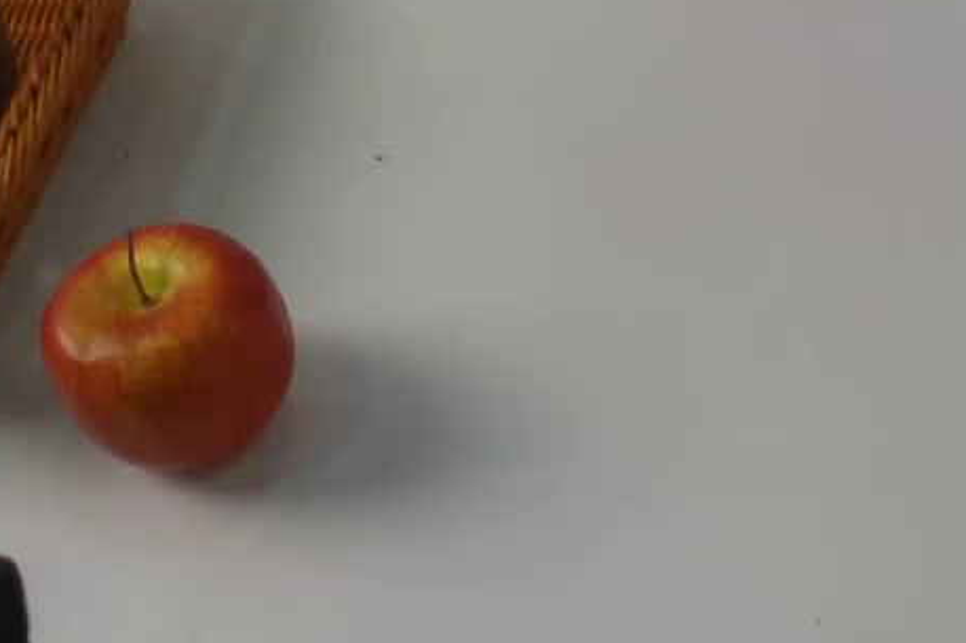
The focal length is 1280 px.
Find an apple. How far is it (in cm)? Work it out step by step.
Location: (169, 346)
Edges: (96, 254), (252, 441)
Span in the image = sqrt((252 - 96)^2 + (441 - 254)^2) = 244 px
Real span ≈ 8.3 cm
Distance from the camera = focal length * real span / span in the image = 1280 * 8.3 / 244 = 43.5 cm
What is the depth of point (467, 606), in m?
0.413
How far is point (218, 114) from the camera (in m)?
0.585
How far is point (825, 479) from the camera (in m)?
0.436
